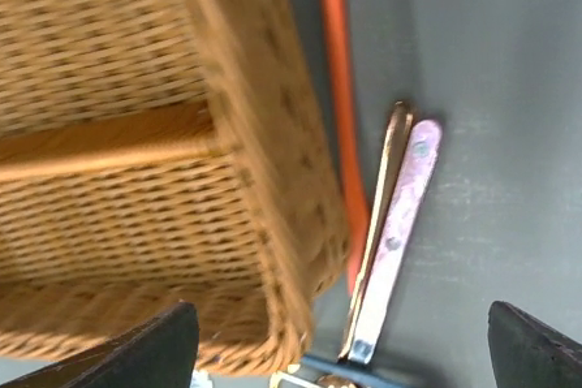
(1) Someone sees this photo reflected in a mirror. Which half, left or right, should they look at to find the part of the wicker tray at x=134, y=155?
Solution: right
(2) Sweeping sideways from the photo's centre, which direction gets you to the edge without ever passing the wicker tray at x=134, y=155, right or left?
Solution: right
